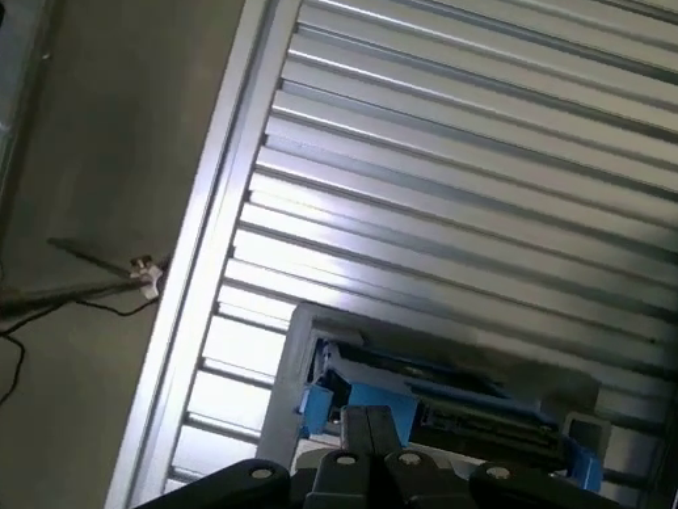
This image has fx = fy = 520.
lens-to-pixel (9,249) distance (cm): 116.0
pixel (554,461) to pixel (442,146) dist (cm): 21.9
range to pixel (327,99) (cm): 35.6
